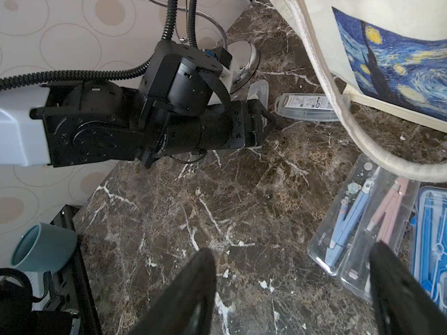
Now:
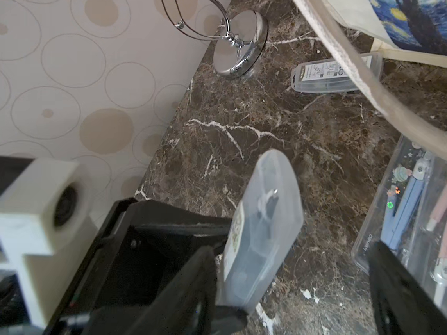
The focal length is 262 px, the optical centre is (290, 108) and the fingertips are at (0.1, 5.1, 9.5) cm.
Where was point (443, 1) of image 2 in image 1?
[391, 66]
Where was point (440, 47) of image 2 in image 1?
[389, 97]
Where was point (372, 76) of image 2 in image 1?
[347, 113]
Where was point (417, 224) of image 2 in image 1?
[360, 226]
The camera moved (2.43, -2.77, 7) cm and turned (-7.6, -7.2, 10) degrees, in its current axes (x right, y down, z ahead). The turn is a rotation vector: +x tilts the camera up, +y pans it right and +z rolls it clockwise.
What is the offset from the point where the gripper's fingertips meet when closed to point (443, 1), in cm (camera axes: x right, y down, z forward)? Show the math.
In image 1: (391, 66)
Lens distortion: small
Without the rotation = (391, 66) rotated by (7.6, 7.2, -10) degrees = (422, 4)
Parallax in x = 422 - 443 = -21 px
Pixels from centre = 422 - 290 = 132 px
Depth = (focal length · move right - pixels from centre · move ahead) / parallax = (262 · 2.43 - 132 · 7) / (-21) = (636.66 - 924) / (-21) = -287.34 / (-21) = 13.7 cm
Right of the camera ≈ 8.0 cm
Down from the camera ≈ -5.2 cm
From the fingertips = (right, down, depth) - fingertips = (8.0, -5.2, 13.7) - (0.1, 5.1, 9.5) = (7.9, -10.3, 4.2) cm
Would closing now pinch that exact spot? no
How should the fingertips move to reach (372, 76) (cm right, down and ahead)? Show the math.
In image 1: (347, 113)
Lens distortion: small, but non-square pixels can throw off triangulation
Depth ≈ 15.3 cm
Right of the camera ≈ 4.8 cm
Down from the camera ≈ -1.7 cm
From the fingertips = (right, down, depth) - fingertips = (4.8, -1.7, 15.3) - (0.1, 5.1, 9.5) = (4.7, -6.8, 5.8) cm
Would closing now pinch that exact spot? no
